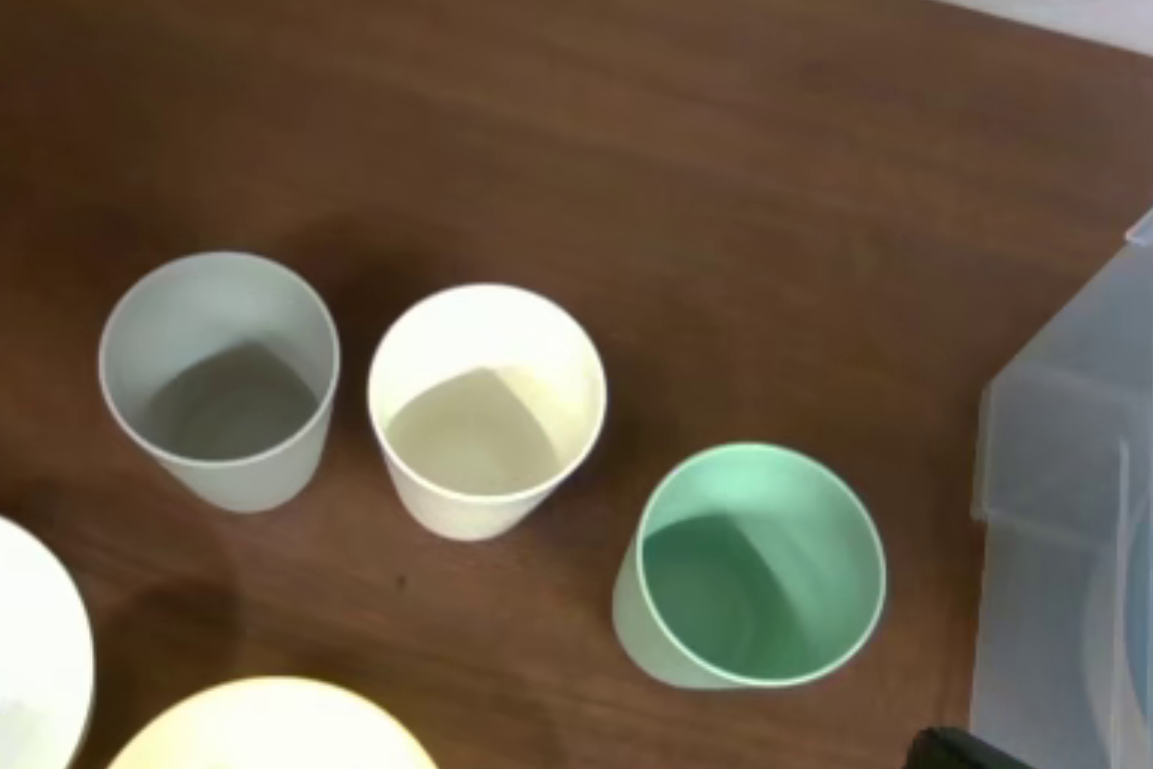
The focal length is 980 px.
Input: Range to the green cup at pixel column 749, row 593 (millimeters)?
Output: 372 millimeters
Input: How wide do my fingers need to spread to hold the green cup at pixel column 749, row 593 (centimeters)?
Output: 8.2 centimeters
